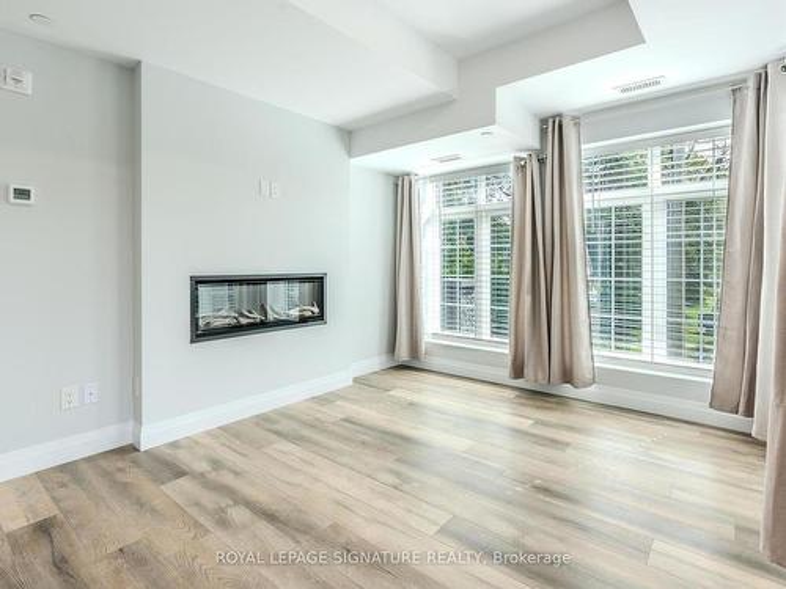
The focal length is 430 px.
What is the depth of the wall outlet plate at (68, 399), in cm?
254.9
